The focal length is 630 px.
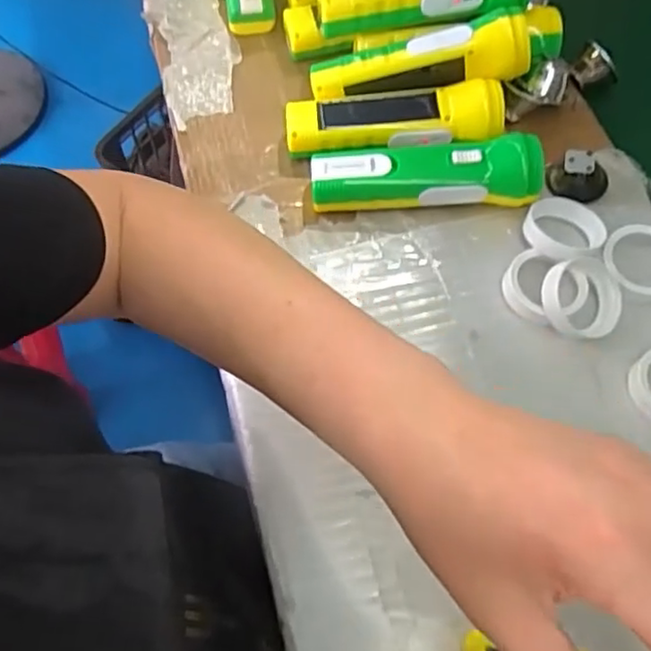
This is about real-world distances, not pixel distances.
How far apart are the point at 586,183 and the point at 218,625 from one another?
397 millimetres

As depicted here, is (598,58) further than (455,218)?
Yes

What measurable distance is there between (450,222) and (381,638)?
0.28 meters

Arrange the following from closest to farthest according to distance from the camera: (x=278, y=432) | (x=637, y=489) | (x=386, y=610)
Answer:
1. (x=637, y=489)
2. (x=386, y=610)
3. (x=278, y=432)

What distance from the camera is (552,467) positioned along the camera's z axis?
0.702 feet

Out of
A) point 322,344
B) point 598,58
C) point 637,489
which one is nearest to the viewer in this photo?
point 637,489

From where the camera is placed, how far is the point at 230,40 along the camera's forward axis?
0.54 metres

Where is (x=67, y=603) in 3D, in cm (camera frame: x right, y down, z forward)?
(-8.9, 9.5, 21.6)

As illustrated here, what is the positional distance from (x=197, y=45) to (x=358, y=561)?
0.44 m

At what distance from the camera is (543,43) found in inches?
19.72

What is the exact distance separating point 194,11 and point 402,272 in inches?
12.72

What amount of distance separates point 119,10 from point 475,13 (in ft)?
5.15

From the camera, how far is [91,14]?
1661 millimetres

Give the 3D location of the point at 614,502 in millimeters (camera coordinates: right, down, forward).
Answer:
(86, 53, 202)

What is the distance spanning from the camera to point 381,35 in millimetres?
497

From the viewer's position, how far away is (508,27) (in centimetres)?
46.0

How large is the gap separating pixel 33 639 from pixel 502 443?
0.547ft

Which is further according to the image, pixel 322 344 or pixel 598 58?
pixel 598 58

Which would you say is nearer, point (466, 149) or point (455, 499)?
point (455, 499)

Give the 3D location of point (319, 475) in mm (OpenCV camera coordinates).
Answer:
(-5, 91, 395)

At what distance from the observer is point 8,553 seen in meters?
0.20

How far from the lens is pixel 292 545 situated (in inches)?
14.99

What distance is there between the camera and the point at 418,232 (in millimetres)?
472
